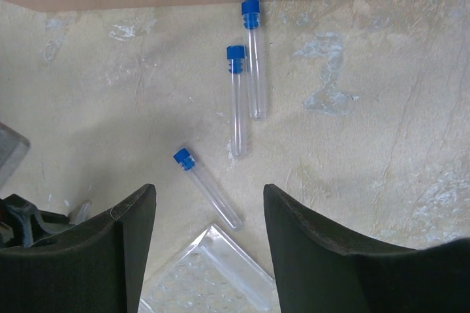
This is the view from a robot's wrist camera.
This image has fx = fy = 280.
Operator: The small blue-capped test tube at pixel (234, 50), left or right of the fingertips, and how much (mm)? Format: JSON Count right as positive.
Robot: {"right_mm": 18}
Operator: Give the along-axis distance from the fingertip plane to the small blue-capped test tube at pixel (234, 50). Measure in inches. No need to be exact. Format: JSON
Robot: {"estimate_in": 4}
